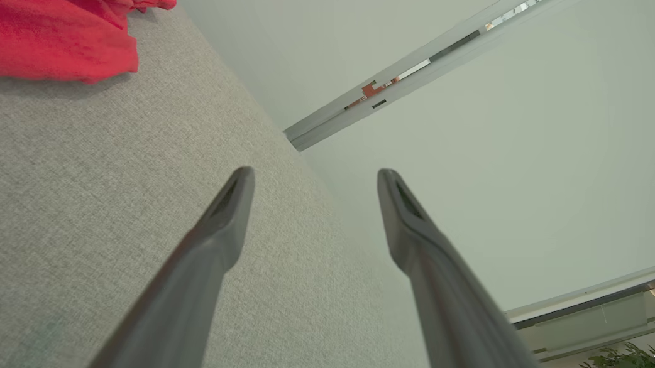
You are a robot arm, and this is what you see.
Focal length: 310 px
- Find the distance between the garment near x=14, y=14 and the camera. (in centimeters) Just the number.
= 13.1
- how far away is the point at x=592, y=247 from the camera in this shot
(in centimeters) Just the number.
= 98.7
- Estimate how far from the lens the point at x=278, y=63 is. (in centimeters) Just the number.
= 67.6
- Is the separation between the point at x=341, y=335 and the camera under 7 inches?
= no
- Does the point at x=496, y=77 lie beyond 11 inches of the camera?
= yes
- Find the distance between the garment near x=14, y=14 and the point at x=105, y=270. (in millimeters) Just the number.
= 144
